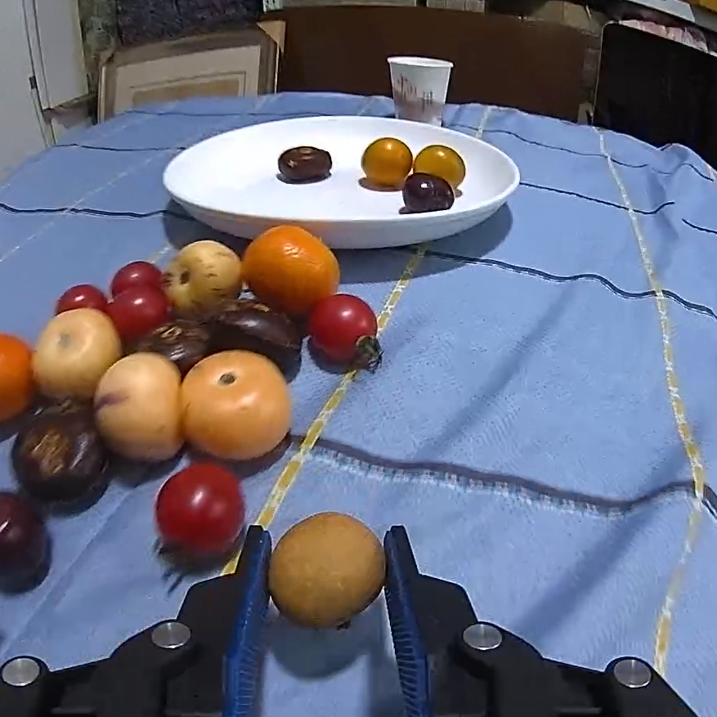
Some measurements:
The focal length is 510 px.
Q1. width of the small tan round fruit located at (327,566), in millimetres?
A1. 28

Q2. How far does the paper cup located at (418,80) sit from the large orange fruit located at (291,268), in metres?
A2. 0.394

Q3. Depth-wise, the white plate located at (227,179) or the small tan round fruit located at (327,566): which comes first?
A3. small tan round fruit

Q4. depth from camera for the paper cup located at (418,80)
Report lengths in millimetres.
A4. 453

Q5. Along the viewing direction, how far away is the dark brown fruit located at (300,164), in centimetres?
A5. 35.0

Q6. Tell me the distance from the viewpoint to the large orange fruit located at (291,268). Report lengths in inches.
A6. 8.7

